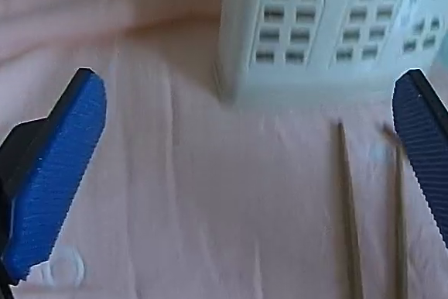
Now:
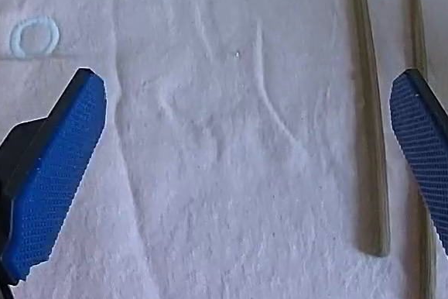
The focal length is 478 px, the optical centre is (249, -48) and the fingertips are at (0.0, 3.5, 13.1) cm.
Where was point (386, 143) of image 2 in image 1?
out of view
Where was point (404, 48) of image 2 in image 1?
[387, 246]
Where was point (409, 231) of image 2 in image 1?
out of view
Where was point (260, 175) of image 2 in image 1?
out of view
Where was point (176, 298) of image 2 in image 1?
out of view
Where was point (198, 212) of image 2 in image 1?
out of view
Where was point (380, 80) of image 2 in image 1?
[363, 284]
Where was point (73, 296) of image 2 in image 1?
out of view
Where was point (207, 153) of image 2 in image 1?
out of view
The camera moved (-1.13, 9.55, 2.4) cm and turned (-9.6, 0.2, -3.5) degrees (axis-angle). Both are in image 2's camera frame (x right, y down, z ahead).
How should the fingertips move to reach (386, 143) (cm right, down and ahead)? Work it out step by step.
In image 1: out of view, so can't triangulate
Depth by eye ~ 20.9 cm
Right of the camera ~ 6.5 cm
Down from the camera ~ 9.1 cm
From the fingertips = (right, down, depth) - fingertips = (6.5, 9.1, 20.9) - (0.0, 3.5, 13.1) = (6.5, 5.6, 7.8) cm
If I closed now, would that point be between the fingertips? no
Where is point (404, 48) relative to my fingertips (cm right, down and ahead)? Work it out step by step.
In image 1: (387, 246)
Lens distortion: too large to triangulate
Depth by eye ~ 26.2 cm
Right of the camera ~ 8.9 cm
Down from the camera ~ 5.5 cm
From the fingertips = (right, down, depth) - fingertips = (8.9, 5.5, 26.2) - (0.0, 3.5, 13.1) = (8.9, 2.0, 13.1) cm
If I closed now, would that point be between the fingertips? no
